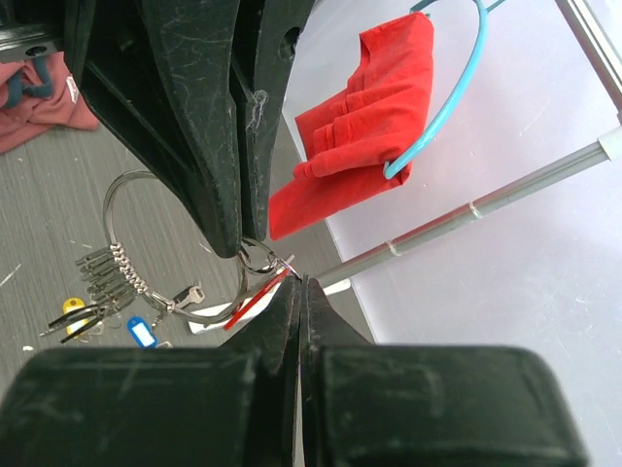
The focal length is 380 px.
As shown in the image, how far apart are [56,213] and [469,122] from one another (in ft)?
2.160

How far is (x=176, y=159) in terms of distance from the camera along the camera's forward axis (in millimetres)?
124

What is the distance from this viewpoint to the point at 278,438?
0.063 metres

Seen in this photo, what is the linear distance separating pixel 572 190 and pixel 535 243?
0.098 meters

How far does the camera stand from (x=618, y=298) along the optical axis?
1.833 feet

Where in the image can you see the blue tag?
[143,330]

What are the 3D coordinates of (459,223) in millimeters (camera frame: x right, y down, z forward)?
(178, -17, 440)

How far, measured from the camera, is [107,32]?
3.82 inches

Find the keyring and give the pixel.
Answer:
(107, 220)

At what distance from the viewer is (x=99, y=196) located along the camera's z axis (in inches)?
20.75

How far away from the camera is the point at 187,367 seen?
3.4 centimetres

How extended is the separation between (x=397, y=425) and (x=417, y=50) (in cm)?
54.9

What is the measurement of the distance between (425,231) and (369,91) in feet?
0.606

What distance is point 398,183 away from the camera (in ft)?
1.340

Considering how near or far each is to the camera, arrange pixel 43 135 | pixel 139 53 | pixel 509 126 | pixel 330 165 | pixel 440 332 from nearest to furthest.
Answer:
pixel 139 53, pixel 330 165, pixel 43 135, pixel 509 126, pixel 440 332

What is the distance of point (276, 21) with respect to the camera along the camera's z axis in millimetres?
93

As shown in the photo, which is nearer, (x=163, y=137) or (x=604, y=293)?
(x=163, y=137)

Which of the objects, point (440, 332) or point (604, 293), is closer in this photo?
point (604, 293)

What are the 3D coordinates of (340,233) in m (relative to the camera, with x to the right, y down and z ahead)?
(0.079, -0.011, 0.870)
